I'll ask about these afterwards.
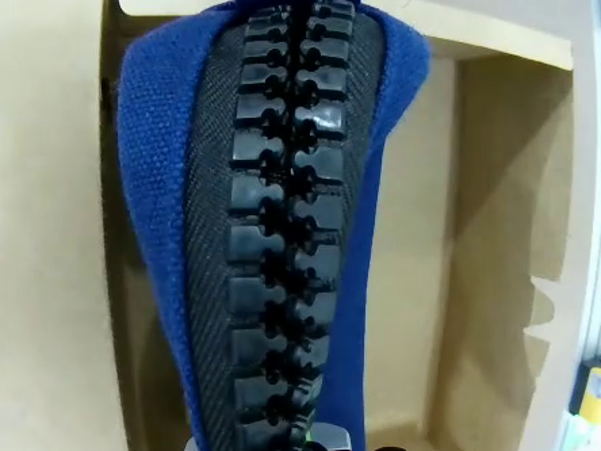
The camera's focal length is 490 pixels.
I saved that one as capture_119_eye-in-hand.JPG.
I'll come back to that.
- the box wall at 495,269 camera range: 9.4 inches.
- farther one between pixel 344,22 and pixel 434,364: Pixel 434,364.
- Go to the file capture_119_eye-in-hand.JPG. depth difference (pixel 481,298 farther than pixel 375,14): 6.4 inches.
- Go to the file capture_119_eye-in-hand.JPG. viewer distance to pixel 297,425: 3.0 inches.
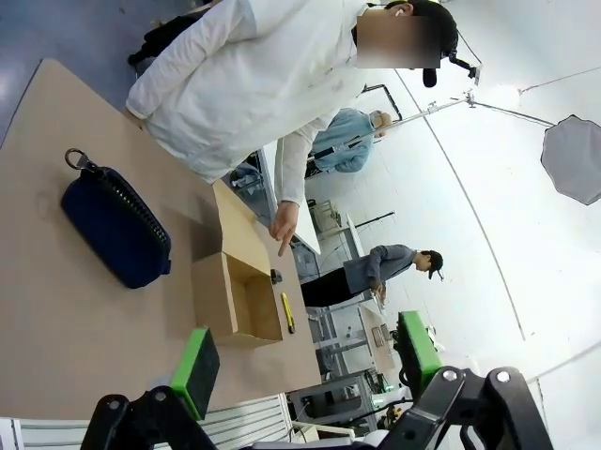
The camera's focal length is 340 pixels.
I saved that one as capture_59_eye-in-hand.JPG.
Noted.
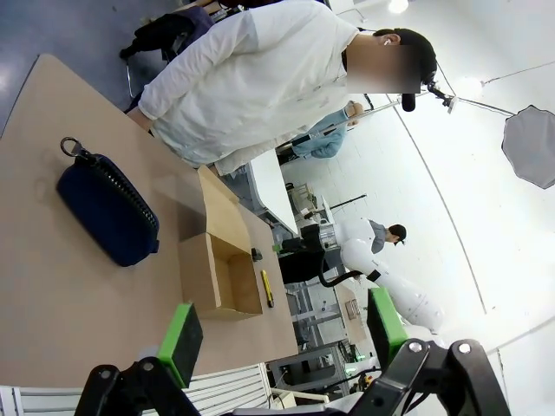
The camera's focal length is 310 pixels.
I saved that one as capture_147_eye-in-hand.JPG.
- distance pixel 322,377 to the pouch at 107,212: 107.7 inches.
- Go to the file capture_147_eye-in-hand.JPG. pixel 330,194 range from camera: 187.3 inches.
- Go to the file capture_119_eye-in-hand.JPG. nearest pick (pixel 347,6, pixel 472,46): Pixel 347,6.
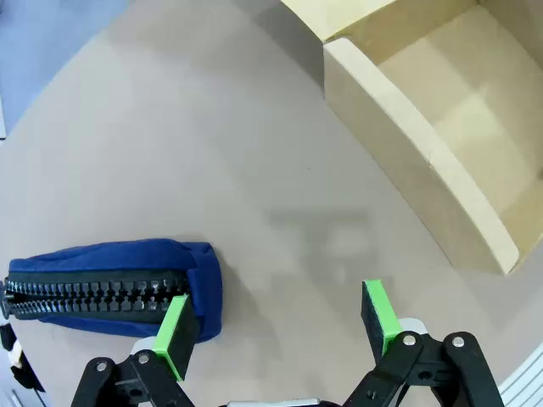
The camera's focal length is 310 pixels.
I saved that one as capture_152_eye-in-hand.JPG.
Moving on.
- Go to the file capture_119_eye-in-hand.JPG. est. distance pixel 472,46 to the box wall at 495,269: 4.7 inches.
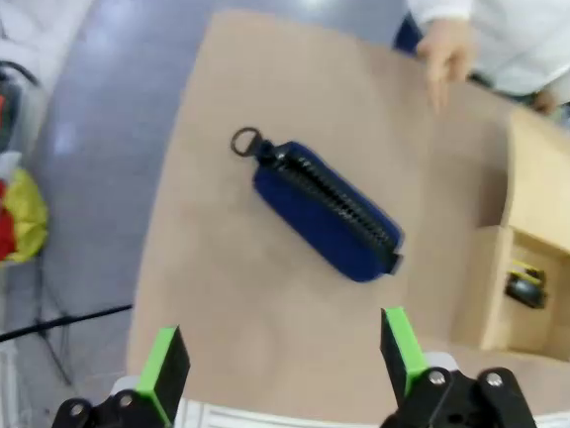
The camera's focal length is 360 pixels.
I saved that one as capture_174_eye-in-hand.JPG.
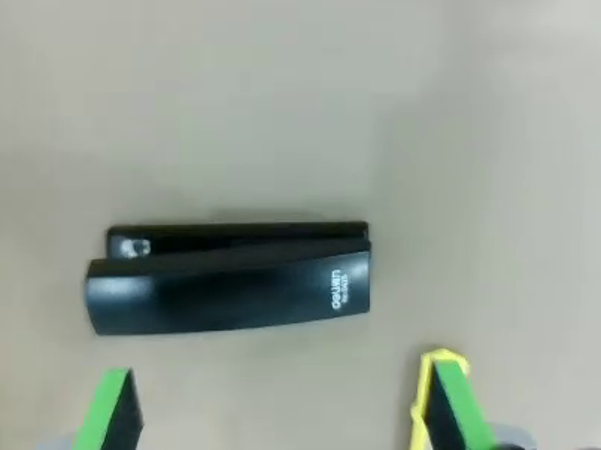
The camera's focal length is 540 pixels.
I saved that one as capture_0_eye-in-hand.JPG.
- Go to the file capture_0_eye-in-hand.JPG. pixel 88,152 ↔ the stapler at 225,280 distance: 3.7 inches.
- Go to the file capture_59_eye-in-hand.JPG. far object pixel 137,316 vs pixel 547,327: Pixel 547,327.
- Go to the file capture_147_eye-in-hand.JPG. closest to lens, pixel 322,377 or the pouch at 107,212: The pouch at 107,212.
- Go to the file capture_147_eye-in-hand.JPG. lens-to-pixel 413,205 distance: 167.1 inches.
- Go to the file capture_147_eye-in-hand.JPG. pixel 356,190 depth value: 182.2 inches.
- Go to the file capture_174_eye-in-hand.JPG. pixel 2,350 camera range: 45.4 inches.
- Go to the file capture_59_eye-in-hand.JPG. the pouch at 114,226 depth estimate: 18.4 inches.
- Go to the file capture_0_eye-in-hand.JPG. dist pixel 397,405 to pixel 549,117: 6.3 inches.
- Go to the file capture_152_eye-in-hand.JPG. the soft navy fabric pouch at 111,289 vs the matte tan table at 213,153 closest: The soft navy fabric pouch.
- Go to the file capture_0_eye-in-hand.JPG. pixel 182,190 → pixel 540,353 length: 7.7 inches.
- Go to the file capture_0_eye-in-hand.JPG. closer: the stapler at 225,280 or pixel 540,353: The stapler at 225,280.
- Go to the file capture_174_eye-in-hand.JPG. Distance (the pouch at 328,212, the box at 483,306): 10.7 inches.
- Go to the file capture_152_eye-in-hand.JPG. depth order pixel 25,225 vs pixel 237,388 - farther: Pixel 25,225.
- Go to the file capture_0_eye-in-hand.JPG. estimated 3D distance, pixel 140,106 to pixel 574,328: 9.4 inches.
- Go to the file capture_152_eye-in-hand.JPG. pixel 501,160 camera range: 8.9 inches.
